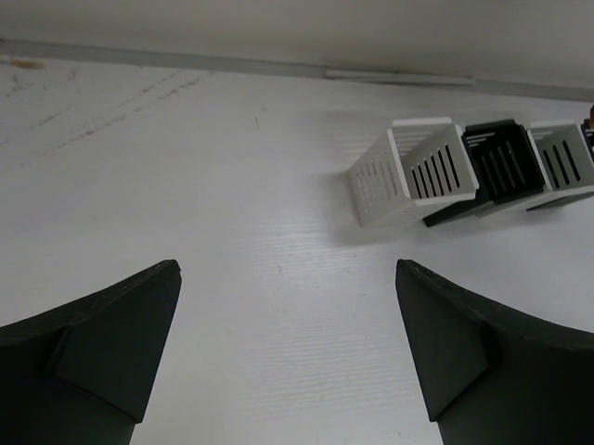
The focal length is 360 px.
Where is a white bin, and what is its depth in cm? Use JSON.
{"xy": [415, 171], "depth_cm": 43.1}
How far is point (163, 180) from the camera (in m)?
0.379
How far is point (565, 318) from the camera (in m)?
0.469
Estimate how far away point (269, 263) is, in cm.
38.7
